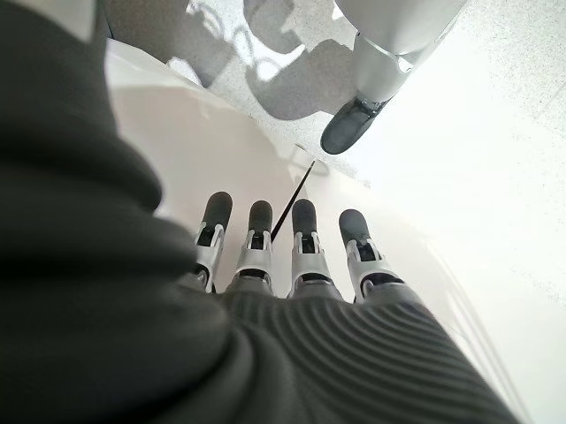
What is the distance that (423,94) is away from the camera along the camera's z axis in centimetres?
47.3

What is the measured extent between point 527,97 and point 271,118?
44.3 cm

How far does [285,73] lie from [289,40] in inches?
2.30

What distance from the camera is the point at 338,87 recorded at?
20.05 inches

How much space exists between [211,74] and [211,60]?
0.088 ft

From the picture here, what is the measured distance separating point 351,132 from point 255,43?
0.861 feet

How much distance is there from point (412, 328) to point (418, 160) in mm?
531

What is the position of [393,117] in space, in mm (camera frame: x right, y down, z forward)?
(252, -181, 497)

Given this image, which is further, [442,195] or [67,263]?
[442,195]

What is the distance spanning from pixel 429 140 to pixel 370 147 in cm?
10.1

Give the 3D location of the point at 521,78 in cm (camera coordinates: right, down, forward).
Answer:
(43.0, -22.4, 42.3)

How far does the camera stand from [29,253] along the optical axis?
4.3 centimetres

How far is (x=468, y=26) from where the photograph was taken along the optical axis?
0.424 meters

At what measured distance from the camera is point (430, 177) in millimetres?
508

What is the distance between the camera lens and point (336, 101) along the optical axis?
51.7cm

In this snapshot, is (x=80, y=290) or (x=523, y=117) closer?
(x=80, y=290)

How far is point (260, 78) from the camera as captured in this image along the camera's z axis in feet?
1.781

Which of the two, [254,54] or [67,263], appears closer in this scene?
[67,263]

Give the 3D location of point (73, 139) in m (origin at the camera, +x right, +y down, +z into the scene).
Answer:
(-0.036, -0.015, 0.051)

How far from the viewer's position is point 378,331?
0.063m

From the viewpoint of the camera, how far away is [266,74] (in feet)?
1.764
